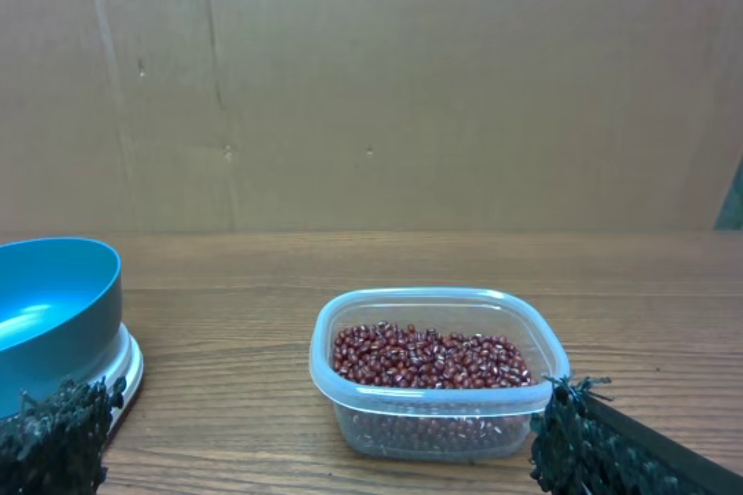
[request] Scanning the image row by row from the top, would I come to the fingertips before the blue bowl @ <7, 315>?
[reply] no
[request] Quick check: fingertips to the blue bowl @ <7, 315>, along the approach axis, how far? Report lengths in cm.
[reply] 24.1cm
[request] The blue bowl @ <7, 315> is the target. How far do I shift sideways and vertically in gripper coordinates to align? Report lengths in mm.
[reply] left: 273mm / down: 138mm
